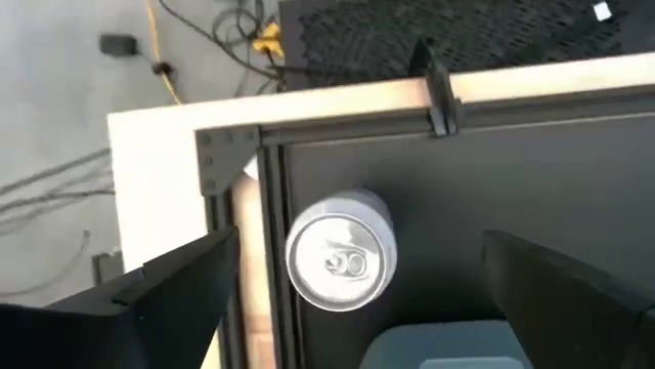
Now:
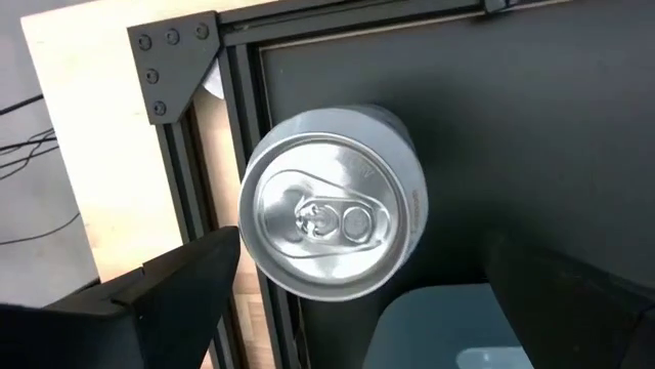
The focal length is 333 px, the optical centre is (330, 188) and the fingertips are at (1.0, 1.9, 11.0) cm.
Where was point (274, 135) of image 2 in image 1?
[310, 213]
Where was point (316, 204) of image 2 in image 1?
[333, 253]
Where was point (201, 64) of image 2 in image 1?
[244, 156]
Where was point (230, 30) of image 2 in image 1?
[268, 135]
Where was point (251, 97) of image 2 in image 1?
[278, 180]
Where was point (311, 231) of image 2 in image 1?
[329, 268]
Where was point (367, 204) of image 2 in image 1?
[362, 253]
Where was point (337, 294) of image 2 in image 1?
[340, 307]
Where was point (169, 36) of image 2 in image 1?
[224, 137]
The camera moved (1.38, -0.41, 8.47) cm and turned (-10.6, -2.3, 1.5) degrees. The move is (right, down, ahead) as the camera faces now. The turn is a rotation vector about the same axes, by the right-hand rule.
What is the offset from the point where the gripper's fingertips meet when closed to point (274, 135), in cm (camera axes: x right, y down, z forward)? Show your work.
In image 1: (310, 213)
Lens distortion: small
Corrected for the turn = (310, 213) rotated by (10.6, 2.3, -1.5) degrees = (323, 152)
Shift in x = 323 - 274 = 49 px
Pixels from centre = 323 - 330 = -7 px
Depth = (focal length * move right - pixels from centre * move ahead) / shift = (333 * 1.38 - (-7) * 8.47) / 49 = (459.54 - (-59.29)) / 49 = 518.83 / 49 = 10.6 cm
Right of the camera = (x - centre x) * depth / focal length = (274 - 330) * 10.6 / 333 = -1.8 cm
Down from the camera = (y - centre y) * depth / focal length = (135 - 188) * 10.6 / 333 = -1.7 cm
From the fingertips = (right, down, depth) - fingertips = (-1.8, -1.7, 10.6) - (1.0, 1.9, 11.0) = (-2.8, -3.6, -0.4) cm
Would closing now pinch that exact spot? no
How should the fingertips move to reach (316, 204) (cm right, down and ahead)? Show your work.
In image 1: (333, 253)
Lens distortion: small
Corrected for the turn = (333, 253) rotated by (10.6, 2.3, -1.5) degrees = (347, 190)
Shift in x = 347 - 316 = 31 px
Pixels from centre = 347 - 330 = 17 px
Depth = (focal length * move right - pixels from centre * move ahead) / shift = (333 * 1.38 - 17 * 8.47) / 31 = (459.54 - 143.99) / 31 = 315.55 / 31 = 10.2 cm
Right of the camera = (x - centre x) * depth / focal length = (316 - 330) * 10.2 / 333 = -0.4 cm
Down from the camera = (y - centre y) * depth / focal length = (204 - 188) * 10.2 / 333 = 0.5 cm
From the fingertips = (right, down, depth) - fingertips = (-0.4, 0.5, 10.2) - (1.0, 1.9, 11.0) = (-1.4, -1.4, -0.8) cm
Would closing now pinch that exact spot? maybe
